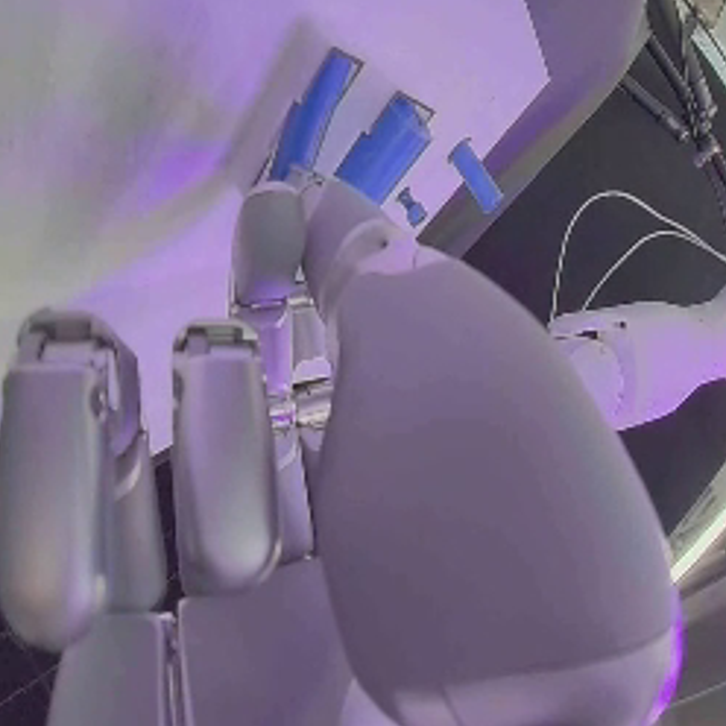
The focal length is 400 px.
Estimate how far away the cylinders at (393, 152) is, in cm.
15.9
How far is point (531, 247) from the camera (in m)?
0.769
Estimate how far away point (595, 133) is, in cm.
70.3
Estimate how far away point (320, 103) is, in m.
0.117
